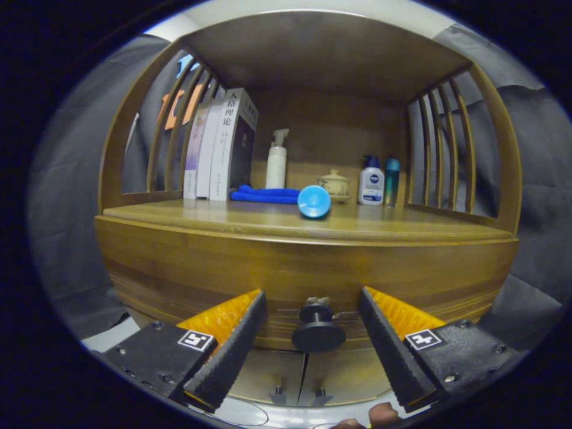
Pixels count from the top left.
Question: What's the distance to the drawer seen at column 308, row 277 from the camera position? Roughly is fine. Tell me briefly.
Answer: About 13 cm.

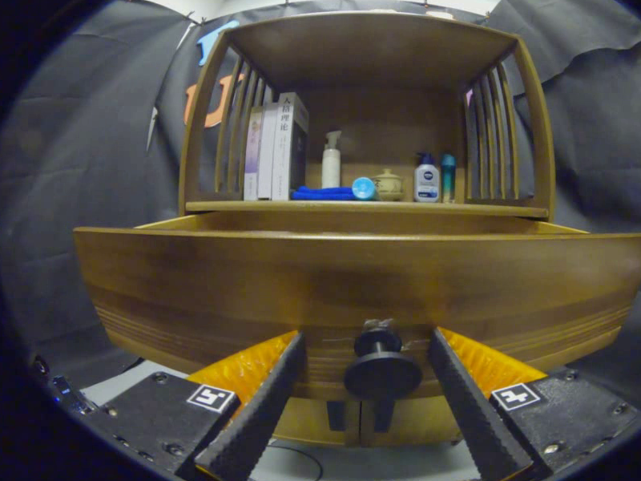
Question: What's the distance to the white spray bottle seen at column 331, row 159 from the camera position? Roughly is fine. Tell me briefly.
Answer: About 59 cm.

